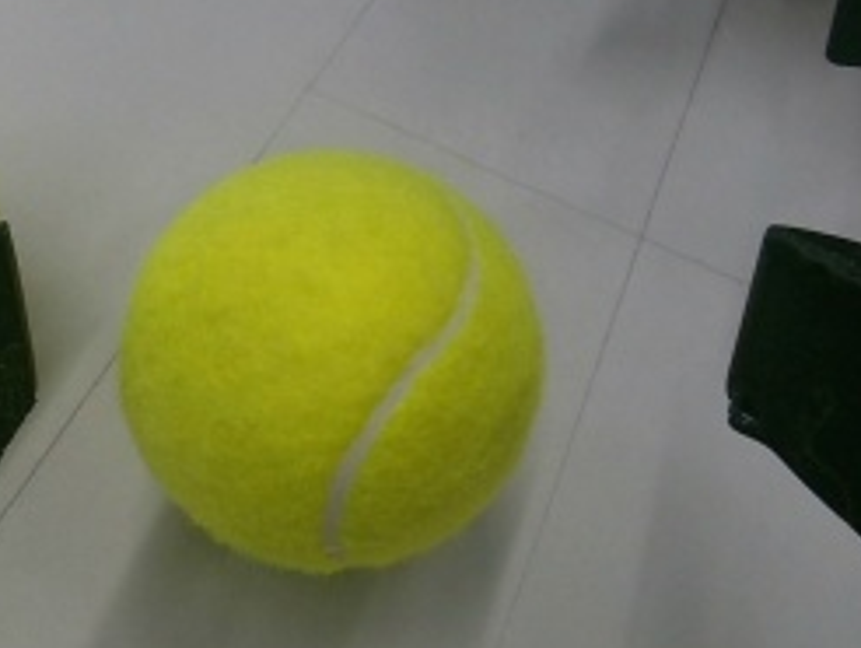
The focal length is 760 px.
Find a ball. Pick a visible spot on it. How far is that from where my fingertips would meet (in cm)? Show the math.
Where the fingertips would meet: at (365, 289), depth ~ 10.8 cm
Ball: at (334, 362), depth ~ 9.4 cm
Forward = object depth - fingertip depth = 9.4 - 10.8 = -1.4 cm
Right of the fingertips ~ -0.4 cm
Down from the fingertips ~ 1.0 cm
Distance = sqrt(forward**2 + right**2 + down**2) = sqrt((-1.4)**2 + (-0.4)**2 + 1.0**2) = 1.8 cm
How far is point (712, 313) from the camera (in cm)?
17.8
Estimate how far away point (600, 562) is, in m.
0.15
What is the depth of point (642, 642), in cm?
14.0
